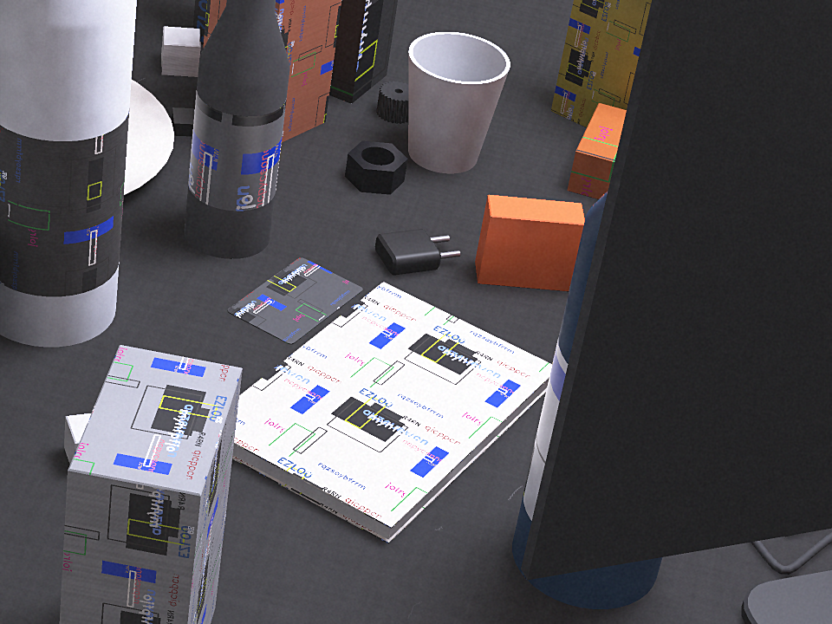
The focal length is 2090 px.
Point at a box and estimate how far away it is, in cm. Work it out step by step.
Position in the image: (529, 243)
Opposite edges: (525, 287), (533, 199)
Size in pixels = √((533 − 525)² + (287 − 199)²) = 88 px
Real size ≈ 6.3 cm
Depth = focal length × real size / size in pixels = 2090 × 6.3 / 88 = 149.6 cm
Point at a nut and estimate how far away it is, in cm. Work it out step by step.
Position in the image: (376, 167)
Opposite edges: (346, 165), (406, 170)
Size in pixels = √((406 − 346)² + (170 − 165)²) = 60 px
Real size ≈ 4.4 cm
Depth = focal length × real size / size in pixels = 2090 × 4.4 / 60 = 153.3 cm
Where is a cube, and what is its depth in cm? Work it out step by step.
Position in the image: (180, 51)
Opposite edges: (179, 76), (182, 27)
Size in pixels = √((182 − 179)² + (76 − 27)²) = 49 px
Real size ≈ 3.8 cm
Depth = focal length × real size / size in pixels = 2090 × 3.8 / 49 = 162.1 cm
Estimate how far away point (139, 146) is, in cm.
151.5
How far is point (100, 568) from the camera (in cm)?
101.7
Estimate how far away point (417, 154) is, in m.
1.56
